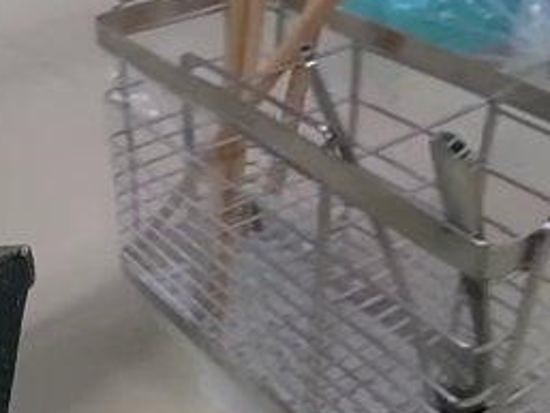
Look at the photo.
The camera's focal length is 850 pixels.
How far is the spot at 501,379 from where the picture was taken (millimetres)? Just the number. 251
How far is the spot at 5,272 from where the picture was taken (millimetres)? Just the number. 92
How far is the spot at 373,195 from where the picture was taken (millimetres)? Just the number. 222
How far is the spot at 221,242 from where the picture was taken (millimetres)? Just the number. 329
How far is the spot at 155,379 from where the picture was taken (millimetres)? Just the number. 352
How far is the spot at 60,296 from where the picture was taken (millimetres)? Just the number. 397
